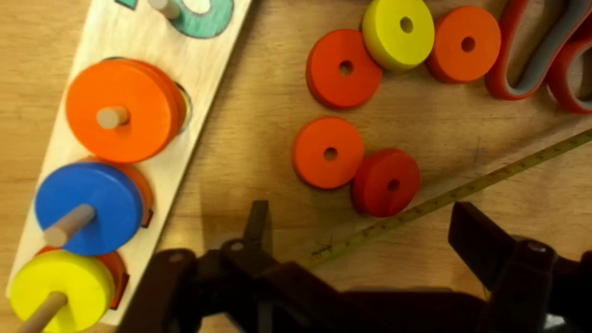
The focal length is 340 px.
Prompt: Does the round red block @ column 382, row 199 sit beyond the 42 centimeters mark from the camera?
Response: no

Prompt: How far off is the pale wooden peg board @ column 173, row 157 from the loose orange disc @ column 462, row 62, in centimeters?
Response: ~14.5 centimeters

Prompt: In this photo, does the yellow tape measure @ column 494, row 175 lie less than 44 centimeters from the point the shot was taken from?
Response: yes

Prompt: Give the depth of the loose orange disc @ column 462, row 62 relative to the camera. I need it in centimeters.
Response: ~16.8 centimeters

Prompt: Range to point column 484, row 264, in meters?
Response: ~0.133 meters

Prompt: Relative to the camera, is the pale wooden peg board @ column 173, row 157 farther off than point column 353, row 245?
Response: no

